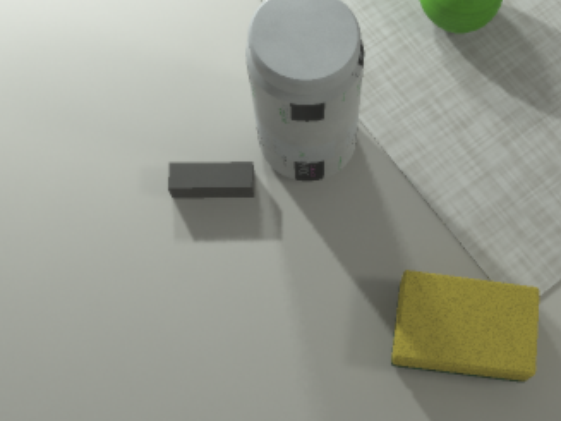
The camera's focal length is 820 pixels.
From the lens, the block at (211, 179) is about 56.6 centimetres away.
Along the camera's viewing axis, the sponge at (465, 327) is 50.9 centimetres out.
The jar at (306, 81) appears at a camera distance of 45.6 centimetres.
